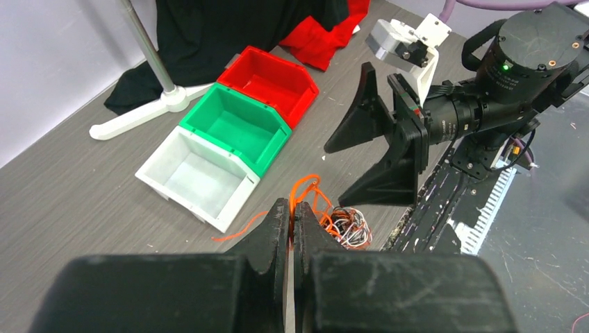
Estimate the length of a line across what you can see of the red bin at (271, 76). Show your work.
Real size ≈ 18.6 cm
Edges: (237, 59), (310, 106)
Size in pixels = √((310 - 237)² + (106 - 59)²) = 87 px
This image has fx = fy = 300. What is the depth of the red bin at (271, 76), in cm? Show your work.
Depth = focal length · real size / size in pixels = 300 · 18.6 / 87 = 64.1 cm
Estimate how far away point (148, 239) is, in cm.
55.0
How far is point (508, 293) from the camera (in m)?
0.504
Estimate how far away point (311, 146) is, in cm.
63.4
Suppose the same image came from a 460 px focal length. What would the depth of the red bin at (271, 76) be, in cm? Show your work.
Depth = focal length · real size / size in pixels = 460 · 18.6 / 87 = 98.3 cm
